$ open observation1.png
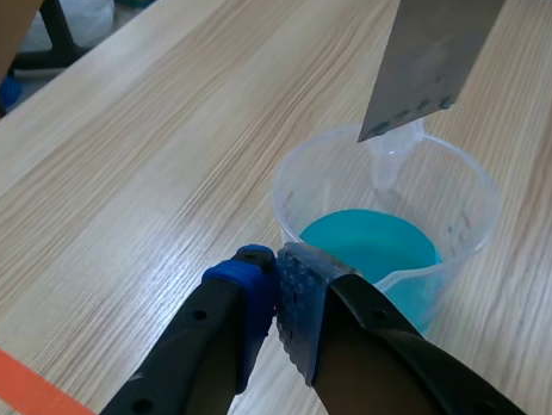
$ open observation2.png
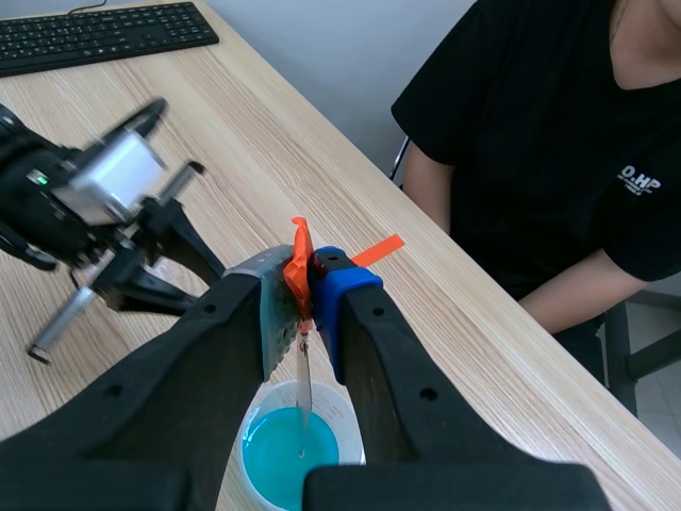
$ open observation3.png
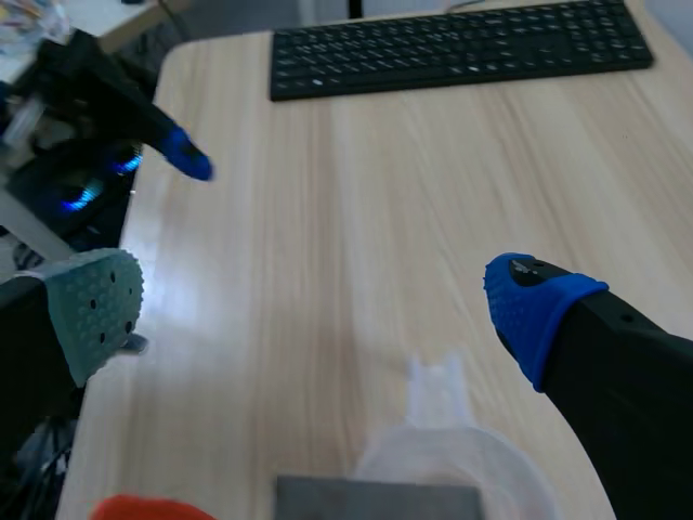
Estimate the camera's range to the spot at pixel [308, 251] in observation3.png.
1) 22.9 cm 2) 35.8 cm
2) 35.8 cm
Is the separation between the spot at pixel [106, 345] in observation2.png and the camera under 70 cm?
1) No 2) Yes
2) Yes
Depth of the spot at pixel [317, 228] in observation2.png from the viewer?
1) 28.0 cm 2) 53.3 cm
2) 53.3 cm
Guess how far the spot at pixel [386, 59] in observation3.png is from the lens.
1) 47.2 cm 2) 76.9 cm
1) 47.2 cm
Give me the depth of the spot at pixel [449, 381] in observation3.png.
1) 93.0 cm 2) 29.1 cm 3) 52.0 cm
2) 29.1 cm
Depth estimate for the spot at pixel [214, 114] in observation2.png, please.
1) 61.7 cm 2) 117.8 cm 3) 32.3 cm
1) 61.7 cm
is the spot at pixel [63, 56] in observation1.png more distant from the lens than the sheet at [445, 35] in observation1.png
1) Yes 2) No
1) Yes
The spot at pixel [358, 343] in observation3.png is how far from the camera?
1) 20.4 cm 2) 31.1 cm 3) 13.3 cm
2) 31.1 cm
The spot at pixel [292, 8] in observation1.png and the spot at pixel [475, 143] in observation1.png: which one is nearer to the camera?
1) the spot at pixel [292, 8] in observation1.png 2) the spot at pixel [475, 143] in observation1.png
2) the spot at pixel [475, 143] in observation1.png
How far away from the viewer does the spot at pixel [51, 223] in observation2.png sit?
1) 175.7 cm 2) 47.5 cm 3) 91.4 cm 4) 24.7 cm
4) 24.7 cm
